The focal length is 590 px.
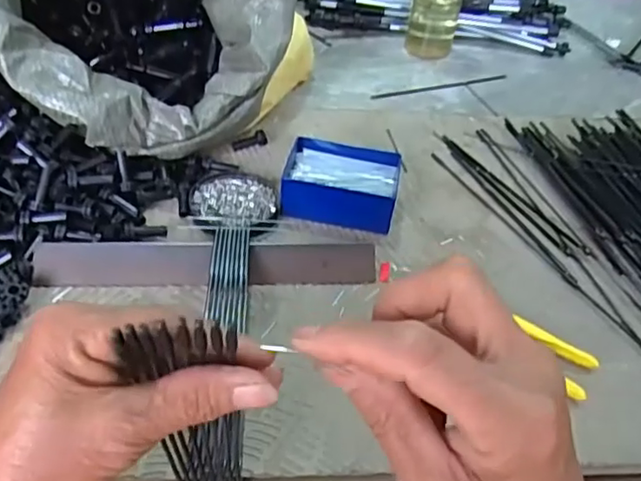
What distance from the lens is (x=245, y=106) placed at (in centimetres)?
60.4

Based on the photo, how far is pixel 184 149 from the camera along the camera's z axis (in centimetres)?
59.8

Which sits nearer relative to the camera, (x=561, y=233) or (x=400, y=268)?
(x=400, y=268)

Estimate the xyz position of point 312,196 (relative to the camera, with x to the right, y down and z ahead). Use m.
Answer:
(-0.008, -0.042, 0.570)

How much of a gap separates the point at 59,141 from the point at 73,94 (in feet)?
0.15

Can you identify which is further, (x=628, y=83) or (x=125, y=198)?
(x=628, y=83)

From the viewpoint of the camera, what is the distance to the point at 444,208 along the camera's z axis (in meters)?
0.62

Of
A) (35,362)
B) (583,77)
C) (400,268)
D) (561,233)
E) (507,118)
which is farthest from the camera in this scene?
(583,77)

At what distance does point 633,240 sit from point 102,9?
0.63 m

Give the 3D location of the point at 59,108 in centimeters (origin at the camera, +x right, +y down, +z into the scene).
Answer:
(-23.3, -11.8, 52.9)

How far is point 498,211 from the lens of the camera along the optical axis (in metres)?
0.62

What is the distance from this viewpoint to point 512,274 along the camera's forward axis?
55.7 centimetres

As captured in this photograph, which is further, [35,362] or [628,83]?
[628,83]

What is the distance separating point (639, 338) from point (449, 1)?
54.1 centimetres

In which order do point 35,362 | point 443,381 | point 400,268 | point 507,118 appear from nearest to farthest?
1. point 443,381
2. point 35,362
3. point 400,268
4. point 507,118

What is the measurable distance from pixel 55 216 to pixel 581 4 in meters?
1.03

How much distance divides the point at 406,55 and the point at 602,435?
636 millimetres

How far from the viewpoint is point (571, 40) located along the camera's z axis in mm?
977

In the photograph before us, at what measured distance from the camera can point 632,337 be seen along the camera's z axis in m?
0.51

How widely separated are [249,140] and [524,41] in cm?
52.8

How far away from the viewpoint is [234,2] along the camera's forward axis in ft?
2.06

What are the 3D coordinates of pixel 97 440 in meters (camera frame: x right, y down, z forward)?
(-0.075, 0.067, 0.200)

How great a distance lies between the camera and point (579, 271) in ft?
1.85
